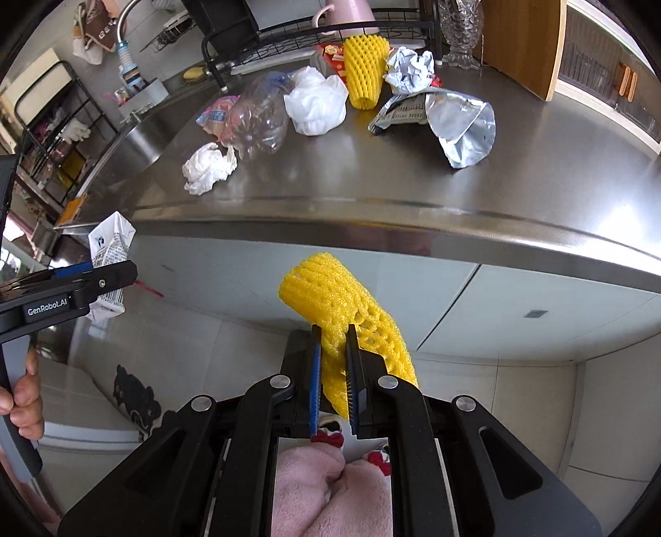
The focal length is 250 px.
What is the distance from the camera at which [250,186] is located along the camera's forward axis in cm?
21.0

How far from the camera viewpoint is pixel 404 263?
24.7cm

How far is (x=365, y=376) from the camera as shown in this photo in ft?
0.261

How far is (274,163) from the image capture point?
0.216 meters

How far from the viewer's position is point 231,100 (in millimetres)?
265

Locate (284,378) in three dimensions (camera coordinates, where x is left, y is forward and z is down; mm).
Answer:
(15, 76, 34)

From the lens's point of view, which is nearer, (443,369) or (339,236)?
(339,236)

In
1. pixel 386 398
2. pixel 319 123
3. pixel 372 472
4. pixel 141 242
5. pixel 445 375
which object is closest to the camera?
pixel 386 398

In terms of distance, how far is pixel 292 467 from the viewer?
521mm

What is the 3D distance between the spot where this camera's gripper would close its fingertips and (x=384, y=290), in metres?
0.215

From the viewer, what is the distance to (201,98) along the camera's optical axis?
53.7 centimetres

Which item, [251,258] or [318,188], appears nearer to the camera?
[318,188]

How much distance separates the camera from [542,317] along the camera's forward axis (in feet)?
0.972

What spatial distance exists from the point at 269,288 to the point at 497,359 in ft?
2.755

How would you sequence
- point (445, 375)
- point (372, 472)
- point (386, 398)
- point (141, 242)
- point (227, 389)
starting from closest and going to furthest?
point (386, 398) < point (141, 242) < point (372, 472) < point (445, 375) < point (227, 389)

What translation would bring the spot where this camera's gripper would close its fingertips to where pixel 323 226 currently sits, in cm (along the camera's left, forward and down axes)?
(0.6, 5.1, -6.9)

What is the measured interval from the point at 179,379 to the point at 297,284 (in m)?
1.247

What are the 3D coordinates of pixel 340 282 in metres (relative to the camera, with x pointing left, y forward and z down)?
(-0.005, 0.123, 0.005)

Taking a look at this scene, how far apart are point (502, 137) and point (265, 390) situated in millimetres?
272

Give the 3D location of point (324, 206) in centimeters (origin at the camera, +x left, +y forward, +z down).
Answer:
(0.4, 18.1, -4.8)

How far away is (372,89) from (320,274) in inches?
7.92

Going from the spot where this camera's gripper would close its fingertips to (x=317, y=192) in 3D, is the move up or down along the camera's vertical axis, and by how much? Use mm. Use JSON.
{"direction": "up", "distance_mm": 97}

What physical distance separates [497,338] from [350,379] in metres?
0.548

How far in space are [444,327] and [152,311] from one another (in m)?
1.469

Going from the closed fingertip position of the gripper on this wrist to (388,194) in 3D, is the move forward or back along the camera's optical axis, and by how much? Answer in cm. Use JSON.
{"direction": "forward", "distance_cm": 4.4}

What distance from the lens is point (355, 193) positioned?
179 millimetres

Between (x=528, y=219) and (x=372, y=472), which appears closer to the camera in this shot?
(x=528, y=219)
